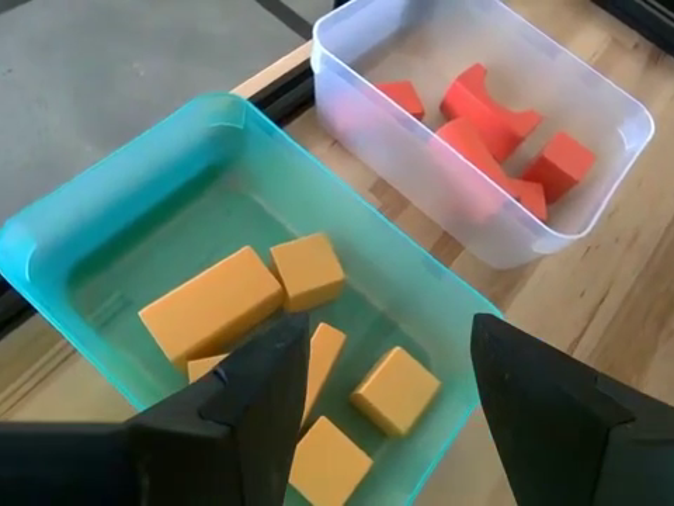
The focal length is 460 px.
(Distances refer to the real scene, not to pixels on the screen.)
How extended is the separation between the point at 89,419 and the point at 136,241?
0.297ft

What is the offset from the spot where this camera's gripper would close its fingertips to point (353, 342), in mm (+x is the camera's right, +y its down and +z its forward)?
(-6, 28, 137)

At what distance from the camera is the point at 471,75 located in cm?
31.0

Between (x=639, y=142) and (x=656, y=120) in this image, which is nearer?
(x=639, y=142)

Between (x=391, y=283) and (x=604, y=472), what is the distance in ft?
0.620

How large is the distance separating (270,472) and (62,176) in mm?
1329

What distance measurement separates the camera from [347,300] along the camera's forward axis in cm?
25.5

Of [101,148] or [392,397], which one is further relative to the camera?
[101,148]

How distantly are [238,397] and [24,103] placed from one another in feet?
4.975

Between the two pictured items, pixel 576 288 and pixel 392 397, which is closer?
pixel 392 397

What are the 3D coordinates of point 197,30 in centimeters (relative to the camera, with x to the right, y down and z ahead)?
(-44.5, -71.2, 147.2)

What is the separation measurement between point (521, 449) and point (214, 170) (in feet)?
0.742

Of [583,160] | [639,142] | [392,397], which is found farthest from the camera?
[583,160]

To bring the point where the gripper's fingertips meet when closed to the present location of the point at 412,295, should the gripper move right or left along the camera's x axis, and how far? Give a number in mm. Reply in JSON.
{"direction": "right", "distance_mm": 25}

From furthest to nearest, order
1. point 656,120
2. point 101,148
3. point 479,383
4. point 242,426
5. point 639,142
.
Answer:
1. point 101,148
2. point 656,120
3. point 639,142
4. point 479,383
5. point 242,426

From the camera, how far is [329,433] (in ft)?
0.647

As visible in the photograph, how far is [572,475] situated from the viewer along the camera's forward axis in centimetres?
6.6

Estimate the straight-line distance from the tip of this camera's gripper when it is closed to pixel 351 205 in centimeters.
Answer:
11.9

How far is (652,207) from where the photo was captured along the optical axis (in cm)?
32.5

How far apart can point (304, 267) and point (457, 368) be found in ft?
0.312

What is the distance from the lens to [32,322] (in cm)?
22.6

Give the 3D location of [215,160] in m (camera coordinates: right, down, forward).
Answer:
(-0.068, -0.052, 0.259)

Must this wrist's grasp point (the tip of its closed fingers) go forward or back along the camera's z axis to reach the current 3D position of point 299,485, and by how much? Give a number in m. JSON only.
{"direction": "forward", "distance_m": 0.079}

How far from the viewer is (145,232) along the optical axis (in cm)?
24.9

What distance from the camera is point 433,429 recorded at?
19.9 centimetres

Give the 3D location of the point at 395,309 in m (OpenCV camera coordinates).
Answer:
(0.033, 0.032, 0.254)

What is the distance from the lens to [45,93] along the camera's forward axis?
1285 millimetres
